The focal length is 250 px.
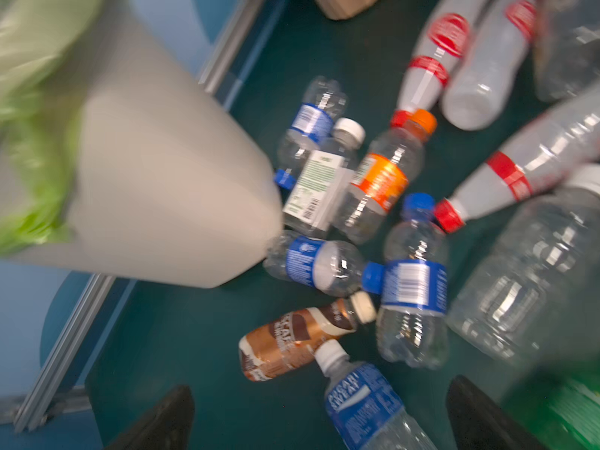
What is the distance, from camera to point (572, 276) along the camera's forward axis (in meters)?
0.169

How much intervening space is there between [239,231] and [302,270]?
94 mm

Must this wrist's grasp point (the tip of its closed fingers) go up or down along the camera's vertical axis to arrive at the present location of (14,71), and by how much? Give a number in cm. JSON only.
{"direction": "up", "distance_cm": 13.1}

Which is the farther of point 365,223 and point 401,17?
point 401,17

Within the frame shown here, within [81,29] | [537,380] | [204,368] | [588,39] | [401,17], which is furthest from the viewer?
[401,17]

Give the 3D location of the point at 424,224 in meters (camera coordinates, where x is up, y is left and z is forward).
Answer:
(-0.001, -0.124, 0.242)

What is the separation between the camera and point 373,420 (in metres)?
0.194

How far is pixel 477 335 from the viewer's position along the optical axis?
183 mm

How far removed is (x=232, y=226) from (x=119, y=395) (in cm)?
43.1

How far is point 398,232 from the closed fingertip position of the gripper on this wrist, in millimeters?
191

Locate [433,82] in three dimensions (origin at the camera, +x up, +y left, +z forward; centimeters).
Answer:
(15.1, -15.4, 29.5)

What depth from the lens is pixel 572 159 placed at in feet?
0.650

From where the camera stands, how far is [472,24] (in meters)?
0.290

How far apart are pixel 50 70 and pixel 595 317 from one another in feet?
1.327

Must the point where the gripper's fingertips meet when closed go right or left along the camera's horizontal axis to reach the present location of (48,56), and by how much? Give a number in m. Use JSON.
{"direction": "left", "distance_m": 0.136}

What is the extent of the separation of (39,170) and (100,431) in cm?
58.9

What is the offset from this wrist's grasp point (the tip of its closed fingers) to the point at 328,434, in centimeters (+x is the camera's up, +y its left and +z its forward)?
(-15.7, -2.7, 17.1)

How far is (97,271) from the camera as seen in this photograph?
0.299m

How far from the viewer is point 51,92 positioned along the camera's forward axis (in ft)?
0.511

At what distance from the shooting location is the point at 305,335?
26.5 centimetres

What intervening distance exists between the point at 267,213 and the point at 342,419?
0.229 meters

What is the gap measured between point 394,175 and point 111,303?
0.611 m

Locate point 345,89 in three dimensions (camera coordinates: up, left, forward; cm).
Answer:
(21.0, -7.8, 44.1)

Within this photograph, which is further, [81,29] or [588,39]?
[588,39]

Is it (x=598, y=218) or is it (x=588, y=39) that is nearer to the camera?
(x=598, y=218)

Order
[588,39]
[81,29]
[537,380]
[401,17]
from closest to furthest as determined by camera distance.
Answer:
[81,29]
[537,380]
[588,39]
[401,17]

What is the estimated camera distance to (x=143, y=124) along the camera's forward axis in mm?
207
